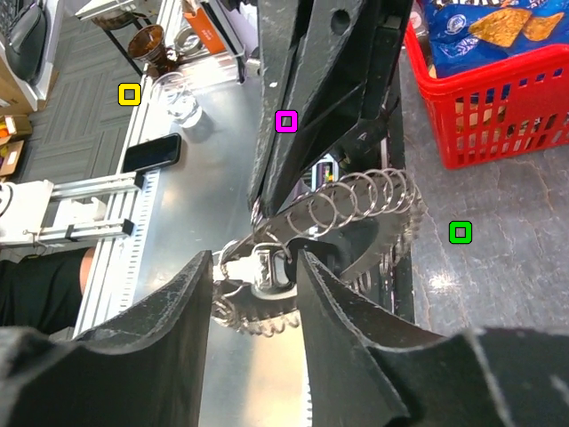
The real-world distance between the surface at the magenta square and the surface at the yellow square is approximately 95.6 inches.
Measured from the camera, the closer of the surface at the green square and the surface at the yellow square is the surface at the green square.
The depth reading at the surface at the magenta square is 6.1 inches.
